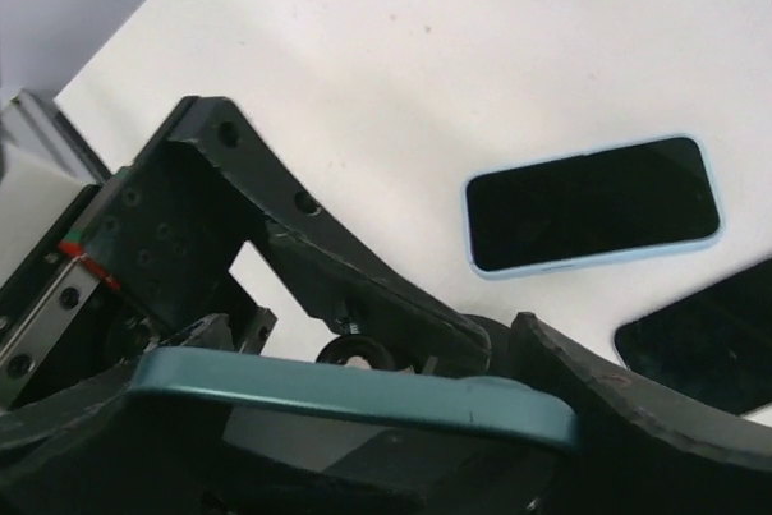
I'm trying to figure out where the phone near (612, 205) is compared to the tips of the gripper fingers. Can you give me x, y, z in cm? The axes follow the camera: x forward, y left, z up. (20.0, -15.0, 5.1)
